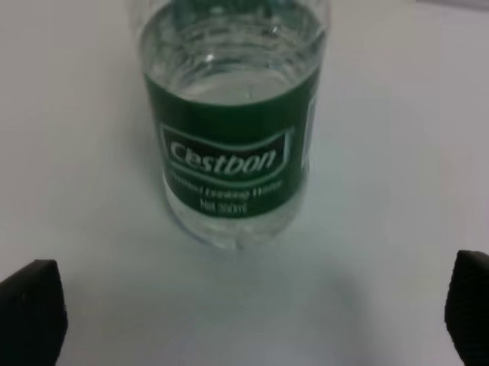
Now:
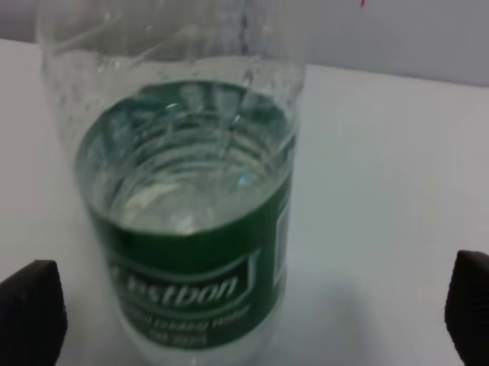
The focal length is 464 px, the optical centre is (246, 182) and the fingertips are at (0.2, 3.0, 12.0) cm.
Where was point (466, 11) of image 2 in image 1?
out of view
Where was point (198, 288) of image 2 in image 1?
[243, 159]
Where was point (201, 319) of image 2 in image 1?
[243, 188]
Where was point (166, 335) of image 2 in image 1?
[213, 204]
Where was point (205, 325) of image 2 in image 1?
[247, 194]
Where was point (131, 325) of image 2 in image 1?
[182, 199]
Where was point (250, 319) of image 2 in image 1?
[282, 194]
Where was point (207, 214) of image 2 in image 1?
[252, 92]
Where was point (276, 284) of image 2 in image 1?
[302, 168]
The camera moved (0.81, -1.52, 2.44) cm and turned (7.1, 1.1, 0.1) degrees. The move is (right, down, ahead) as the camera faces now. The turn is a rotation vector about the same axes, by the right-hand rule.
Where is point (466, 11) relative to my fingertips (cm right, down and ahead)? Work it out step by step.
Match in image 1: out of view, so can't triangulate
Depth by eye ≈ 28.6 cm
Right of the camera ≈ 13.4 cm
Down from the camera ≈ -10.4 cm
Offset = (right, down, depth) − fingertips = (13.4, -10.4, 28.6) − (0.2, 3.0, 12.0) = (13.2, -13.4, 16.6) cm
If I closed now, would that point be between the fingertips? no
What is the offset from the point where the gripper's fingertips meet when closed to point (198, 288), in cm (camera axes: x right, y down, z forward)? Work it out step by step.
Match in image 1: (243, 159)
Lens distortion: small
With the camera's turn undone = (243, 159) rotated by (-7.1, -1.1, -0.1) degrees = (234, 217)
Parallax in y = 217 − 288 = -71 px
Pixels from centre = 217 − 182 = 35 px
Depth = (focal length × move down − pixels from centre × move ahead) / parallax = (464 × (-1.52) − 35 × 2.44) / (-71) = (-705.28 − 85.4) / (-71) = -790.68 / (-71) = 11.1 cm
Right of the camera = (x − centre x) × depth / focal length = (198 − 246) × 11.1 / 464 = -1.1 cm
Down from the camera = (y − centre y) × depth / focal length = (288 − 182) × 11.1 / 464 = 2.5 cm
Offset = (right, down, depth) − fingertips = (-1.1, 2.5, 11.1) − (0.2, 3.0, 12.0) = (-1.3, -0.5, -0.9) cm
If I closed now, would that point be between the fingertips? yes
